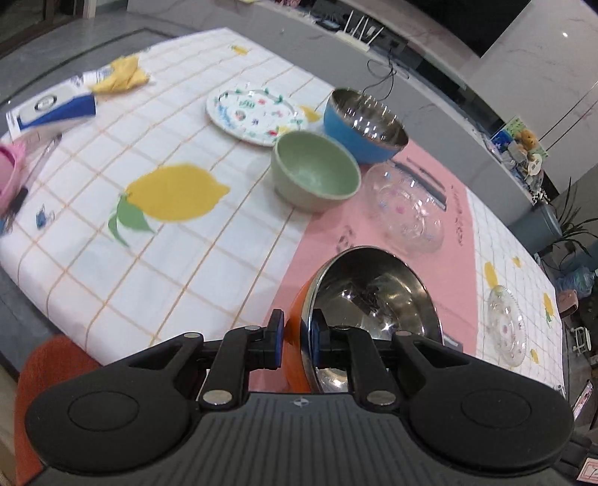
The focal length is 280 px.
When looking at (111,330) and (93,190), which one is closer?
(111,330)

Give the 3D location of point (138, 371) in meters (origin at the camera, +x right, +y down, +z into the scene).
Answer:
(-0.045, 0.034, 0.063)

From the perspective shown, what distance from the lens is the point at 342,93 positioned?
13.68 inches

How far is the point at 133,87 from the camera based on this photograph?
288mm

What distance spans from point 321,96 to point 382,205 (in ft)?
0.809

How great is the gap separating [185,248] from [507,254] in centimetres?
62.8

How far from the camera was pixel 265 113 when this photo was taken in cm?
35.7

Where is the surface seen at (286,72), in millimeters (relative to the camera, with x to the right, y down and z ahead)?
(-27, -341, 458)

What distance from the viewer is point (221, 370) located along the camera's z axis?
0.237 feet

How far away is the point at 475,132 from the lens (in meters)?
1.317

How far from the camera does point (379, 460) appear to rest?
4.0 cm

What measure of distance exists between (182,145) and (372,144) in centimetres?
22.6

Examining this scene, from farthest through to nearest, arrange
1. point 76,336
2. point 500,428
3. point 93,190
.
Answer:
point 93,190 > point 76,336 > point 500,428

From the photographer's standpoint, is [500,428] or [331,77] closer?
[500,428]

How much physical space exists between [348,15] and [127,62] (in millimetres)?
1458

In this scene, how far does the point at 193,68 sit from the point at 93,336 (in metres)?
0.410

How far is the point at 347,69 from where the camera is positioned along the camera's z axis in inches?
47.81

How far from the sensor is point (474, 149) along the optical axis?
4.151 feet

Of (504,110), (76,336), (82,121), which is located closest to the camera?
(76,336)

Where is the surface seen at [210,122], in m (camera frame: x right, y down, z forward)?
(-0.111, -0.159, 0.310)

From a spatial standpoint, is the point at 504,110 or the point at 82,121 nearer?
the point at 82,121

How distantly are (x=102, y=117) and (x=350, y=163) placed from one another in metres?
0.306

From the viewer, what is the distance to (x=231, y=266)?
23.8cm
